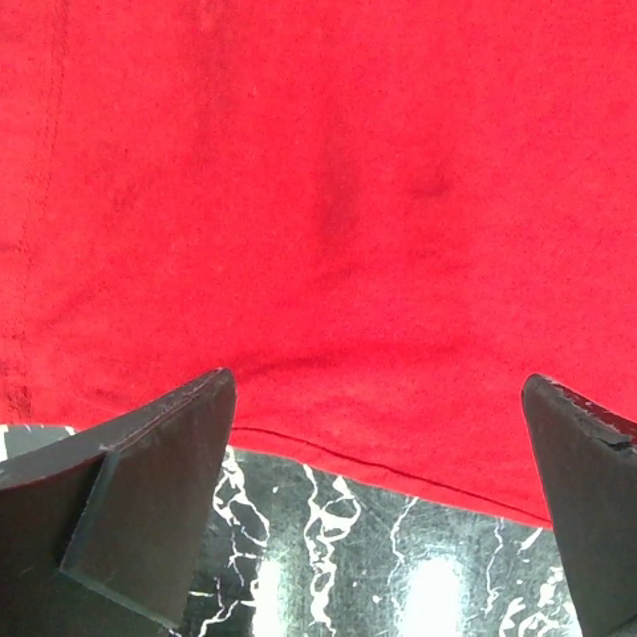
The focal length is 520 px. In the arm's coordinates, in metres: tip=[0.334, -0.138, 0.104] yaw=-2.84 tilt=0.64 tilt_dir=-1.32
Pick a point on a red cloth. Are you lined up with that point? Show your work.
Red cloth: pixel (390, 209)
Going straight down, the gripper lands at: (373, 320)
Error right in the picture ≈ 0.007 m
Error up in the picture ≈ 0.050 m
Picture right, in the arm's axes = (cos(yaw), sin(yaw)) = (cos(-2.84), sin(-2.84)) = (-0.955, -0.297)
Picture up, in the arm's axes = (-sin(yaw), cos(yaw)) = (0.297, -0.955)
Move = error right × picture right + error up × picture up = 0.007 × (-0.955, -0.297) + 0.050 × (0.297, -0.955) = (0.008, -0.050) m
Goal = tip + move = (0.334, -0.138) + (0.008, -0.050) = (0.342, -0.188) m
Length of the move = √(0.008² + (-0.050)²) = 0.051 m
Lined up (within 0.02 m)? 0.051 ≥ 0.02, so no
